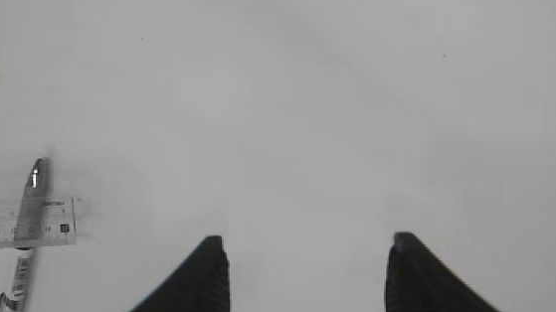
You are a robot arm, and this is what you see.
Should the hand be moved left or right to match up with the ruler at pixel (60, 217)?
left
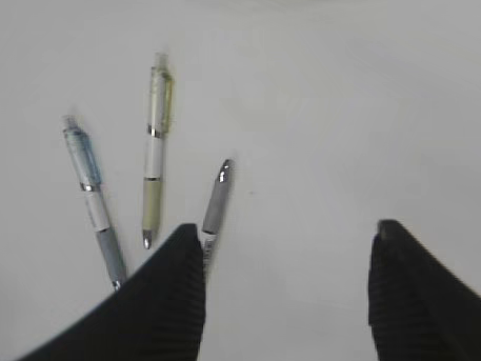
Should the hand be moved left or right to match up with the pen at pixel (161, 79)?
left
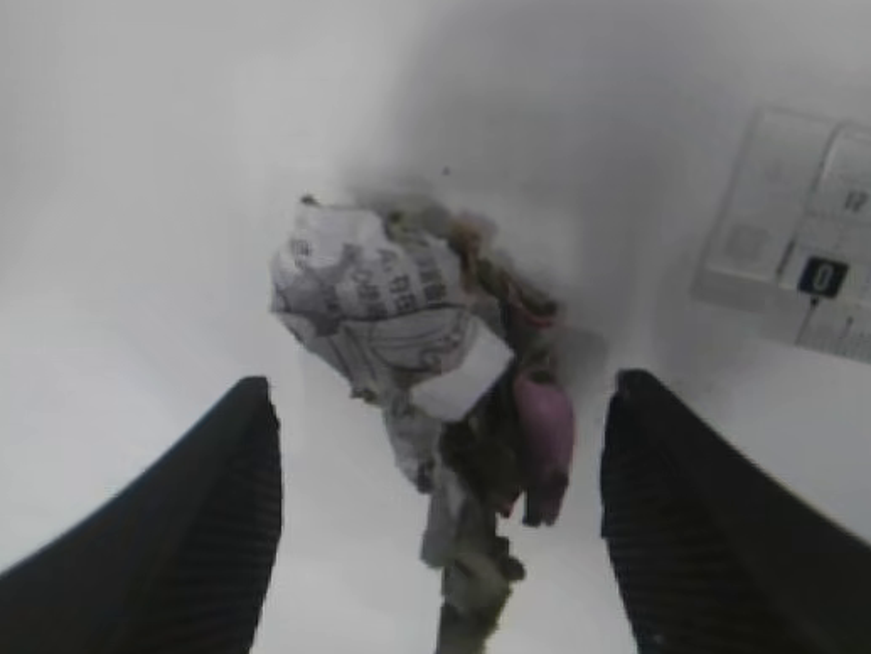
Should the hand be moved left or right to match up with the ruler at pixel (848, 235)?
right
